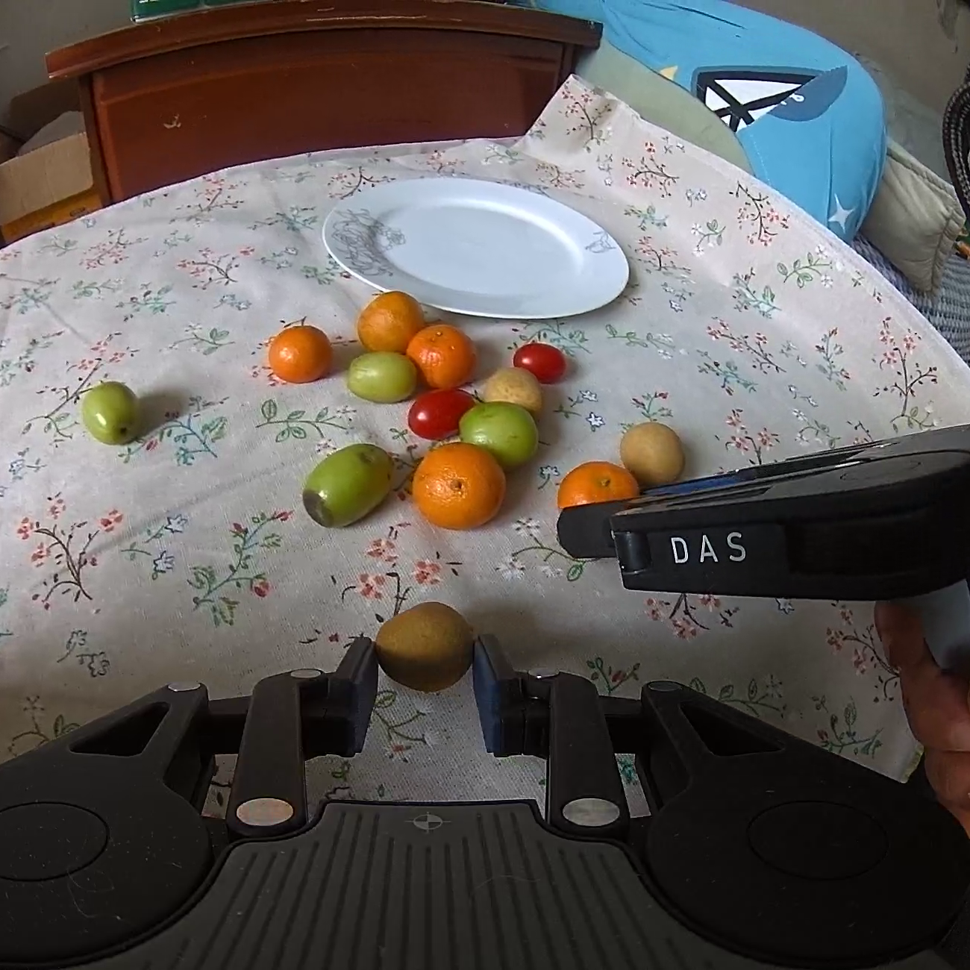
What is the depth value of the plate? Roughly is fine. roughly 31cm
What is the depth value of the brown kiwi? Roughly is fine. roughly 14cm
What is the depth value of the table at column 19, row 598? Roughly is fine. roughly 18cm
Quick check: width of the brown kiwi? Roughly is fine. roughly 3cm
